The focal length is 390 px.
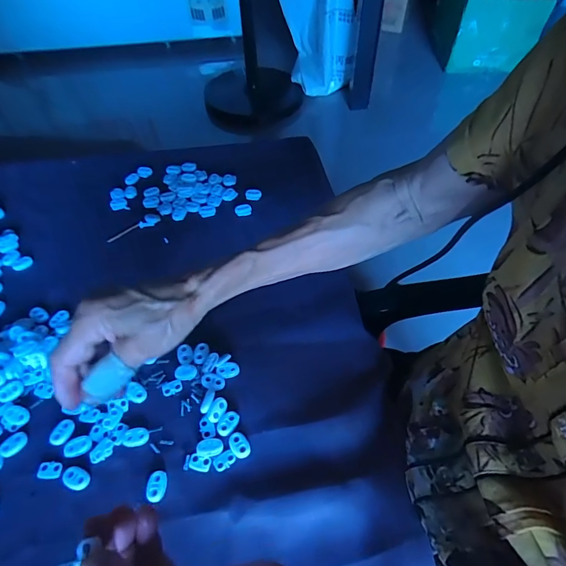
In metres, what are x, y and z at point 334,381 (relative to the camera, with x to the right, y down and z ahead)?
(0.050, 0.096, 0.387)

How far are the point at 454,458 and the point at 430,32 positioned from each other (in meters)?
1.881

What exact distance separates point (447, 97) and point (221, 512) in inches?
77.47

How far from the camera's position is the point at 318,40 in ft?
5.131

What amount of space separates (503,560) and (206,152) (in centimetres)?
58.5

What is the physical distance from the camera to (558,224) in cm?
20.6

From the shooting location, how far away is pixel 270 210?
0.548m

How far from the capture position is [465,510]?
0.279 m

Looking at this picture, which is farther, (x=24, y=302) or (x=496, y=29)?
(x=496, y=29)

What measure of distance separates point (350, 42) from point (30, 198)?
1.377m

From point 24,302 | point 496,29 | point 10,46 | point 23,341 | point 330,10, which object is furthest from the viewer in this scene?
point 10,46

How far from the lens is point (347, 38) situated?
4.851 ft

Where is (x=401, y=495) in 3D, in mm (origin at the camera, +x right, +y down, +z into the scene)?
(94, 168, 315)

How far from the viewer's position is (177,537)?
30.9 centimetres

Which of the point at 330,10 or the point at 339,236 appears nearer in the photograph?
the point at 339,236

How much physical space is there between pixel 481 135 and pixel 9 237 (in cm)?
52.9

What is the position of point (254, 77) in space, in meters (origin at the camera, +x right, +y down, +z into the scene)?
(-0.116, -0.830, 1.571)

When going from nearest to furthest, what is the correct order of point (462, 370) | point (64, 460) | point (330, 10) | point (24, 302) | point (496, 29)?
1. point (462, 370)
2. point (64, 460)
3. point (24, 302)
4. point (330, 10)
5. point (496, 29)

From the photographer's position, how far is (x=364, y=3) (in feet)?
4.346

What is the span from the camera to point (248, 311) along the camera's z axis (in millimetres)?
426

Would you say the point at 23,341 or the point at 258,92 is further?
the point at 258,92

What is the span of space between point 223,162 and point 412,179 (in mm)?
344

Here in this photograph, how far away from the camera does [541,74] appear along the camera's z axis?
0.717 ft
